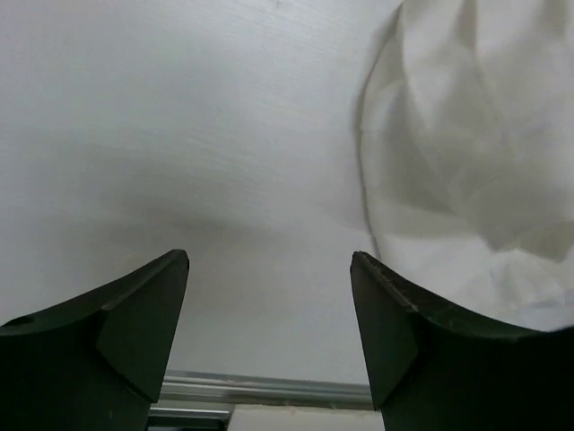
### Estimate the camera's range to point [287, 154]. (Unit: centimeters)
about 25.2 cm

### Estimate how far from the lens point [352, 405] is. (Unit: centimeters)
about 36.3 cm

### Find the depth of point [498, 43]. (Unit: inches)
about 9.8 in

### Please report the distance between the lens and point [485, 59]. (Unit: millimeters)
about 249 mm

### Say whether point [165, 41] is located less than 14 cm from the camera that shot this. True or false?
false

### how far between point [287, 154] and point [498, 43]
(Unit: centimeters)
about 16.9 cm

